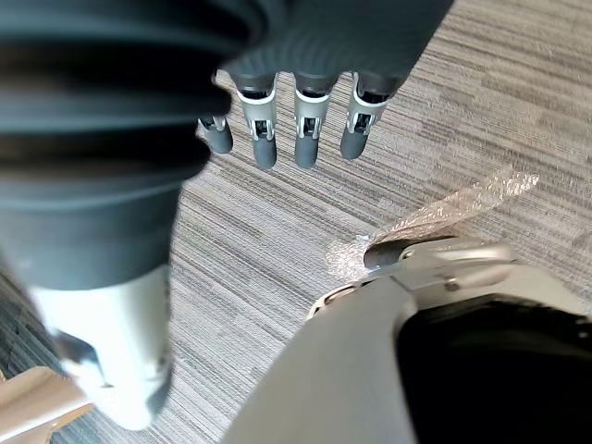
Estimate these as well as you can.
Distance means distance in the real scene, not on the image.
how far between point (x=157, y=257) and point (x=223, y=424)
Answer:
82.2 cm
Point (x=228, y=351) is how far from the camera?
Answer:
70.8 cm
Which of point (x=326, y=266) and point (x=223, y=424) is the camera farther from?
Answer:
point (x=223, y=424)
